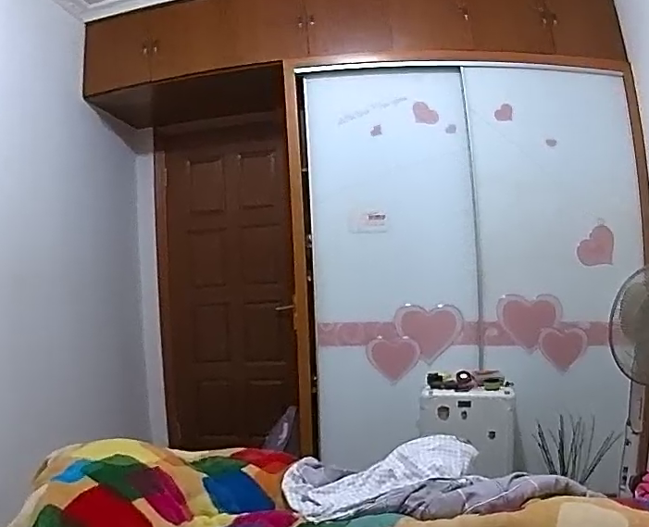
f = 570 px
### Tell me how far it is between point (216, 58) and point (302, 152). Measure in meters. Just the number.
0.63

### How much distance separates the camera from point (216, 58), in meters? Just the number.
2.55

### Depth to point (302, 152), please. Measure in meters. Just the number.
2.47

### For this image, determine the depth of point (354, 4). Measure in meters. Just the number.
2.48

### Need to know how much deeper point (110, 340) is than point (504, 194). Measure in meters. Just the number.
0.39

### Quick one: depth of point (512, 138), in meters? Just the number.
2.37

